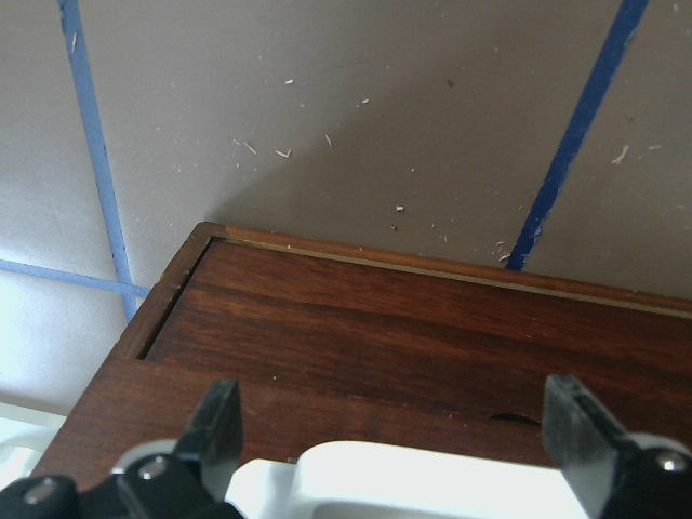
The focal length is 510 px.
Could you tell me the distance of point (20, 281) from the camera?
1.159ft

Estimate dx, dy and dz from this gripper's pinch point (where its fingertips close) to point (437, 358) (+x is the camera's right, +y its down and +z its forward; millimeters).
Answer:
(27, 8, 78)

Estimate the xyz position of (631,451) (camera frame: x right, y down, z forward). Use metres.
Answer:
(0.056, 0.039, 0.101)

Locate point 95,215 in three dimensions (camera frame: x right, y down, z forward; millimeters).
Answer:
(-156, -26, 305)

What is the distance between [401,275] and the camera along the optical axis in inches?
10.87

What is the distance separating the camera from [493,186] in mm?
256

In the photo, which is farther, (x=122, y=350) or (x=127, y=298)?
(x=127, y=298)

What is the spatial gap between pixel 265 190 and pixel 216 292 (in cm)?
6.3

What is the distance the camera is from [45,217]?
12.29 inches

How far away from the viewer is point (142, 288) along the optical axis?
0.340 metres

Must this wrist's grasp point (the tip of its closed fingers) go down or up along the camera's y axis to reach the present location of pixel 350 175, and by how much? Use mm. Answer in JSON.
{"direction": "up", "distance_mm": 82}

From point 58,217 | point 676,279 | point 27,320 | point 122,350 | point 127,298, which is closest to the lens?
point 122,350

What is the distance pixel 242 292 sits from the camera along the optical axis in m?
0.253

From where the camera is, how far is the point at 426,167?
0.255 meters

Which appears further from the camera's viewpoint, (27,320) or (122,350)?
(27,320)

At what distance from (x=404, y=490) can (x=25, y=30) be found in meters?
0.263

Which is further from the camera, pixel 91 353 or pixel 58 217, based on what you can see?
pixel 91 353

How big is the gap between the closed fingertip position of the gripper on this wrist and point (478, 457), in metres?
0.055

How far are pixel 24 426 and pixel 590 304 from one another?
47.5 cm

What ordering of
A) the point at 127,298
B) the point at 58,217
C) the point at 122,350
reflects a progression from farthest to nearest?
the point at 127,298 → the point at 58,217 → the point at 122,350

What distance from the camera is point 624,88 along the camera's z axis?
0.217 metres

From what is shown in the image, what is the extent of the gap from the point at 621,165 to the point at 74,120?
27.7cm

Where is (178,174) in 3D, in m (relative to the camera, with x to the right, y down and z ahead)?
(-0.097, -0.046, 0.278)

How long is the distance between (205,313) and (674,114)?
9.06 inches

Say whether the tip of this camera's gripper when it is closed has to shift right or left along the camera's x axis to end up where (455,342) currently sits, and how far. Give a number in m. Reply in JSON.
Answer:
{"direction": "right", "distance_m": 0.038}

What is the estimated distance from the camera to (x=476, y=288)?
0.904 ft

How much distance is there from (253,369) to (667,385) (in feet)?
0.649
